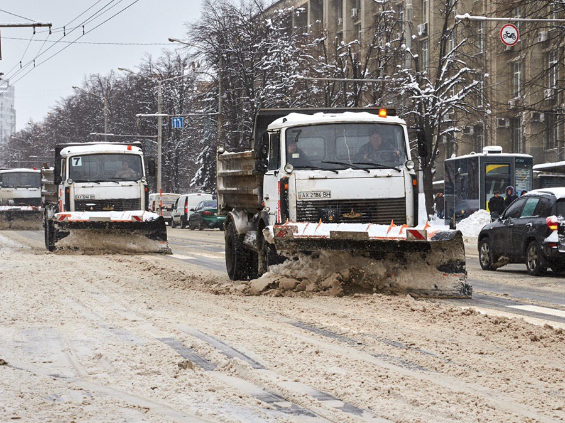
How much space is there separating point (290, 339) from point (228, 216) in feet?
28.7

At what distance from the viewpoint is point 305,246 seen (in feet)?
45.6

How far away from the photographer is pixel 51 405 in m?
6.38

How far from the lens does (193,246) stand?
30168 millimetres

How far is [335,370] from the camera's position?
7.70 metres

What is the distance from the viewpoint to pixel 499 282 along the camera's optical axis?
17248 mm

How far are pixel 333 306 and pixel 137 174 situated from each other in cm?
1448

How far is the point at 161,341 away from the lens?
9.22m

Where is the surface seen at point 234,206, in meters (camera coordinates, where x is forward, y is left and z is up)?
(17.58, 0.81, 0.08)

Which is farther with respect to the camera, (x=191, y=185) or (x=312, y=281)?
(x=191, y=185)

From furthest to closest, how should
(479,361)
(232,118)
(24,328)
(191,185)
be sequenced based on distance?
1. (191,185)
2. (232,118)
3. (24,328)
4. (479,361)

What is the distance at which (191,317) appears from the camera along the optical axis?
11.2 metres

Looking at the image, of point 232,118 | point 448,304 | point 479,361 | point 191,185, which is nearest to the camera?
point 479,361

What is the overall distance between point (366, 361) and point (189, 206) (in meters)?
45.6

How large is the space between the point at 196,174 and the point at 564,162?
28.6 meters

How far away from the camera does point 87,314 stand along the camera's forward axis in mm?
11536

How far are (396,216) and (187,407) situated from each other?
28.7ft

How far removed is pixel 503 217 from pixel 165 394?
14.6 meters

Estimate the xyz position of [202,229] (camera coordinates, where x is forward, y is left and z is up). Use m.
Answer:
(52.88, 4.09, -0.92)

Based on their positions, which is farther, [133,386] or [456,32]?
[456,32]

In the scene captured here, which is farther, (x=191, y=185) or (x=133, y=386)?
(x=191, y=185)

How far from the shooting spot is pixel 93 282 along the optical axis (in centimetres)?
1605

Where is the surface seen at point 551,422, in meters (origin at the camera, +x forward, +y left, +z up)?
(6.03, -1.55, -1.22)
